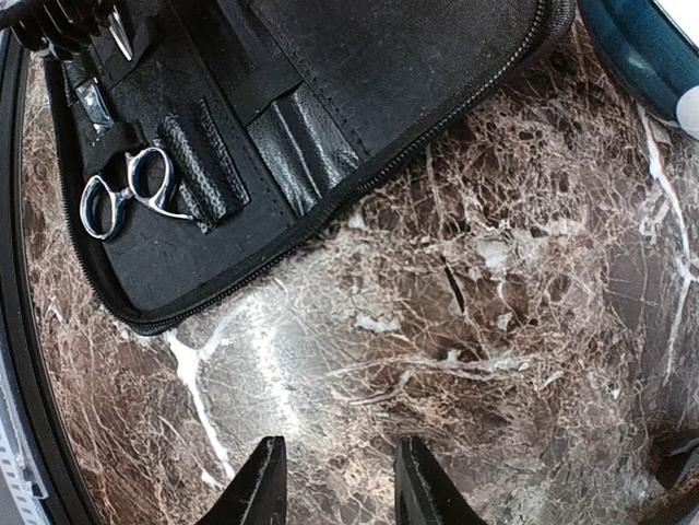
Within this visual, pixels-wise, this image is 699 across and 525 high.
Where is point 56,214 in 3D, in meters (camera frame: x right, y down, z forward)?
(-0.161, -0.027, 0.169)

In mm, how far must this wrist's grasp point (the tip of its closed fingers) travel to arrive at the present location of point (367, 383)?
43

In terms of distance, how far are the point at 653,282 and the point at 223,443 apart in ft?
0.631

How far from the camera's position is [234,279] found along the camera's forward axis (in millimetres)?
134

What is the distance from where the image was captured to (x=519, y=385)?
123mm

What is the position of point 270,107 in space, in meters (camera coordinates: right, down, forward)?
(-0.027, -0.060, 0.134)

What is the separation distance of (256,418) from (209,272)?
2.45 inches

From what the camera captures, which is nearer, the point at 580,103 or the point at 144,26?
the point at 580,103

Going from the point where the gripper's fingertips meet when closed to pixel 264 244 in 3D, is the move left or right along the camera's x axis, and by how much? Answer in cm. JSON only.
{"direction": "left", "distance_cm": 2.8}

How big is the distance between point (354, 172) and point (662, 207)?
0.127 m

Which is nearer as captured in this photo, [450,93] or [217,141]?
[450,93]

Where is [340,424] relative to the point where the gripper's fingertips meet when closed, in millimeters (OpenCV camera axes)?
(0, 11, 42)

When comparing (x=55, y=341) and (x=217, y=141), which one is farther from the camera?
(x=55, y=341)

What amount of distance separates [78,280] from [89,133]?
7.7cm

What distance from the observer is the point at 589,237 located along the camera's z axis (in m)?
0.119

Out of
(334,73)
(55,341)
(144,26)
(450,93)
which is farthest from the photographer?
(55,341)

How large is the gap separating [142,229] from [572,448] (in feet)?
0.664

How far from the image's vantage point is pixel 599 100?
0.384ft

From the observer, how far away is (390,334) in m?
0.133

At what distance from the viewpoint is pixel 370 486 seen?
133 mm

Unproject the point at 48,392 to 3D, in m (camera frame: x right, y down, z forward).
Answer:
(-0.176, 0.078, 0.170)

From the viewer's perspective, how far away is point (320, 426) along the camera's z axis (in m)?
0.138

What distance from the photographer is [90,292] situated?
0.531 ft

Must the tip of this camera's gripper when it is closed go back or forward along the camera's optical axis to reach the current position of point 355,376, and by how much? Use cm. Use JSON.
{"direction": "forward", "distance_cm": 4.2}

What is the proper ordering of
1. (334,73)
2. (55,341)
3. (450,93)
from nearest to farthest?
1. (450,93)
2. (334,73)
3. (55,341)

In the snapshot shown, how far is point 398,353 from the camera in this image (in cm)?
13.2

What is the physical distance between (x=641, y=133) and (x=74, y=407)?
12.24 inches
